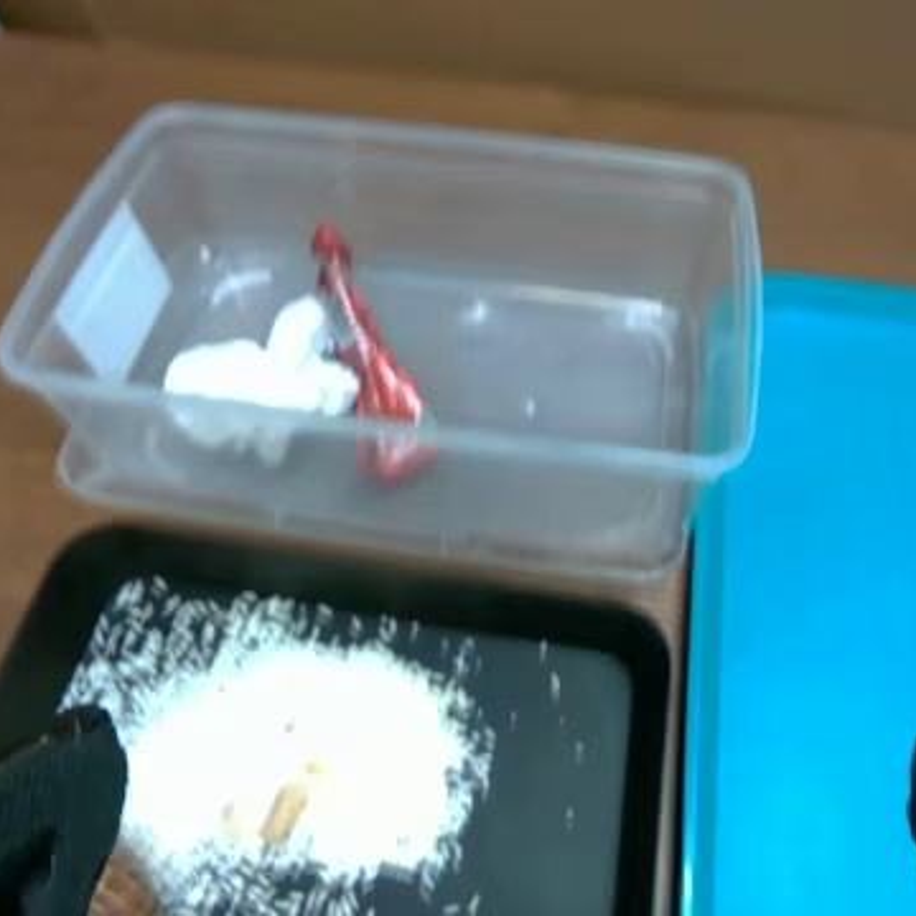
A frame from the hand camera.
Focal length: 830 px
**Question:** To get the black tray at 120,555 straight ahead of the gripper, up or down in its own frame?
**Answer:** In the gripper's own frame, pointing straight at the black tray at 120,555 requires the gripper to move down.

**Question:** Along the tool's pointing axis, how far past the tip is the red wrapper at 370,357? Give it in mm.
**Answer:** Depth-wise, along the approach, the red wrapper at 370,357 lies in front of the fingers by 326 mm.

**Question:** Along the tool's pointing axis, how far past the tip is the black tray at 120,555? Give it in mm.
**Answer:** Depth-wise, along the approach, the black tray at 120,555 lies in front of the fingers by 256 mm.

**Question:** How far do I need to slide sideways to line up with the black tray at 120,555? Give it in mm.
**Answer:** The off-center distance of the black tray at 120,555 from the gripper centerline is 189 mm to the left.

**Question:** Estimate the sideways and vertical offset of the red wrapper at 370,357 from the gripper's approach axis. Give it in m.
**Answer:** To line the gripper up with the red wrapper at 370,357 in its own frame, it should move 0.077 m to the left and 0.064 m down.

